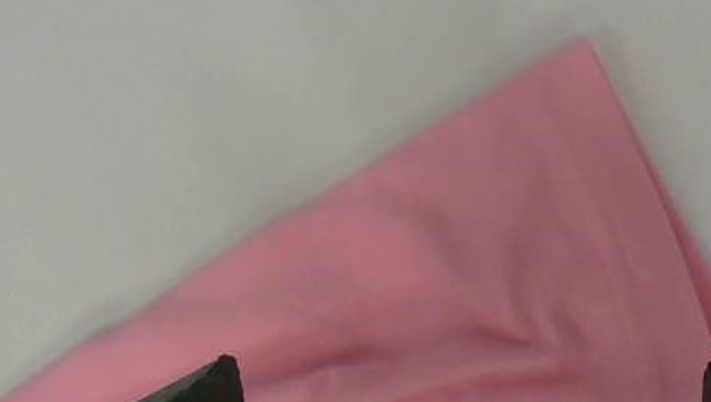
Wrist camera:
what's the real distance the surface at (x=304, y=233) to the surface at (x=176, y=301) roughly 59 mm
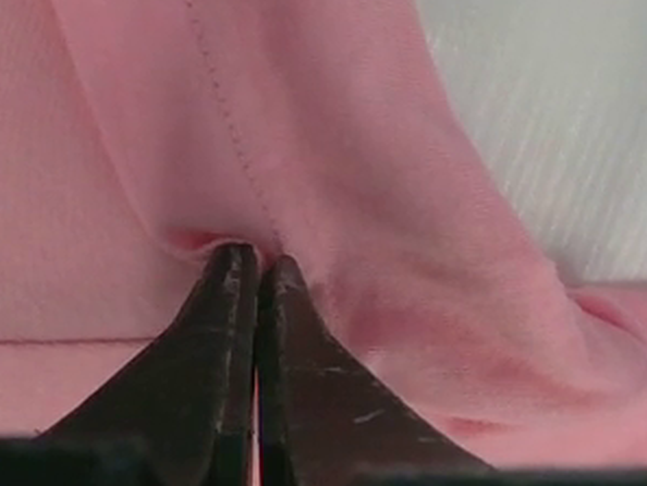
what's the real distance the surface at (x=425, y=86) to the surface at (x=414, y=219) roughly 22 mm
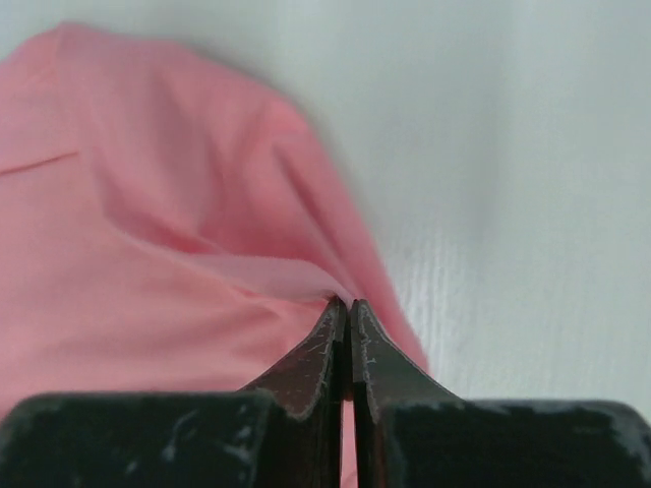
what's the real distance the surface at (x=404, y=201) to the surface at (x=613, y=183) roughly 94 mm
